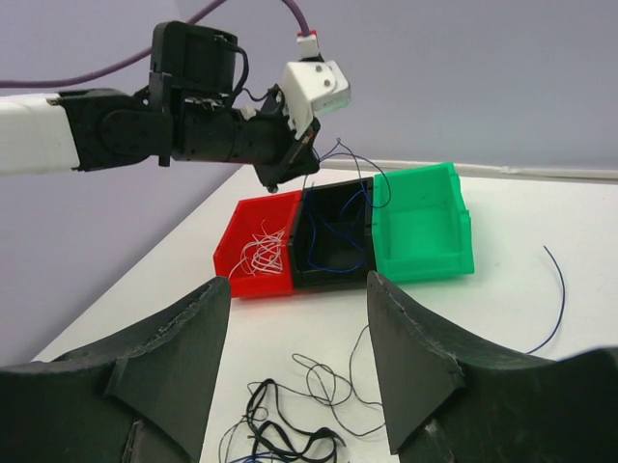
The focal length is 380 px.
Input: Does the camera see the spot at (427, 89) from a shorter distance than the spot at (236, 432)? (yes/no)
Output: no
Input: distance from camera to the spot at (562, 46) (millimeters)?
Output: about 505mm
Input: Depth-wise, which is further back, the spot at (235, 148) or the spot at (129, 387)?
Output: the spot at (235, 148)
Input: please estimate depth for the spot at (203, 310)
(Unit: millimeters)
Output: about 112mm
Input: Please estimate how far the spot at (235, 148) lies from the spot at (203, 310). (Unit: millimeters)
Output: about 287mm
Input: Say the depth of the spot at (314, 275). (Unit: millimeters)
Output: about 526mm
